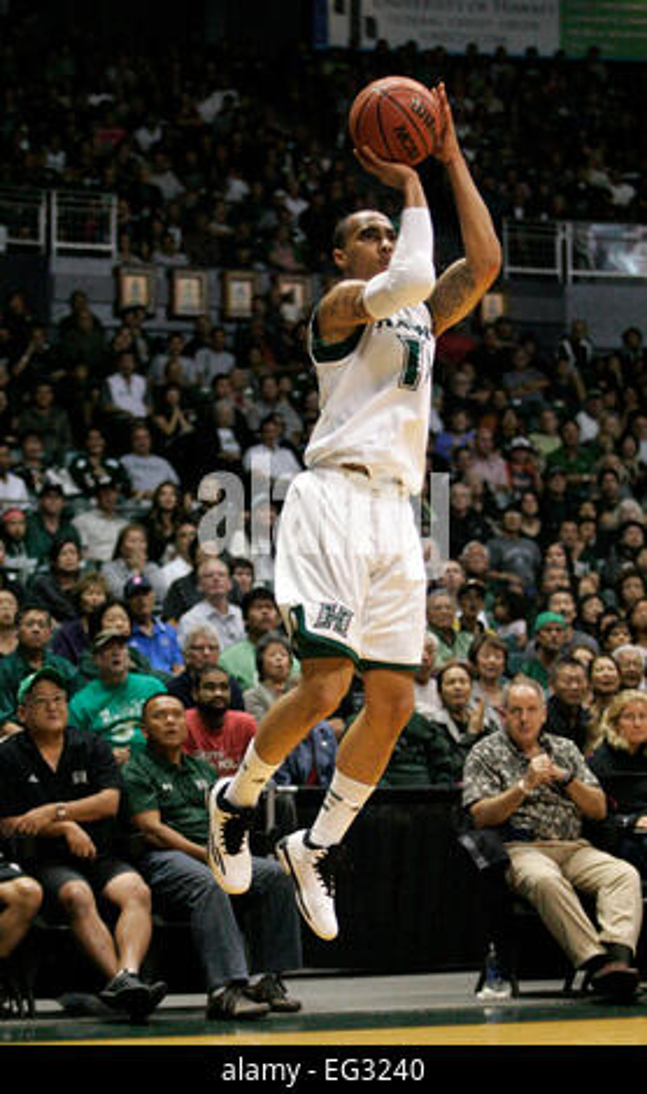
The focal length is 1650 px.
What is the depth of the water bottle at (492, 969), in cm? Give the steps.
Edge pixels: (493, 942), (477, 999)
Real span ≈ 30.3 cm
Span in pixels = √((493 − 477)² + (999 − 942)²) = 59 px
Distance from the camera = focal length × real span / span in pixels = 1650 × 30.3 / 59 = 847.4 cm
